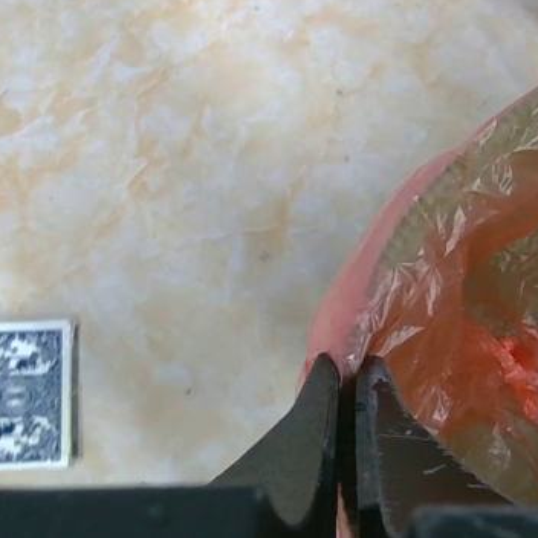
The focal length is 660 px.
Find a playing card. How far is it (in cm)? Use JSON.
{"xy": [17, 395], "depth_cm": 40.3}
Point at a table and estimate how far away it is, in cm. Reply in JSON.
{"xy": [153, 150], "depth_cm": 44.5}
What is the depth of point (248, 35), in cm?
45.8
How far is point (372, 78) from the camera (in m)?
0.461
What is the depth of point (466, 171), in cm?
16.0
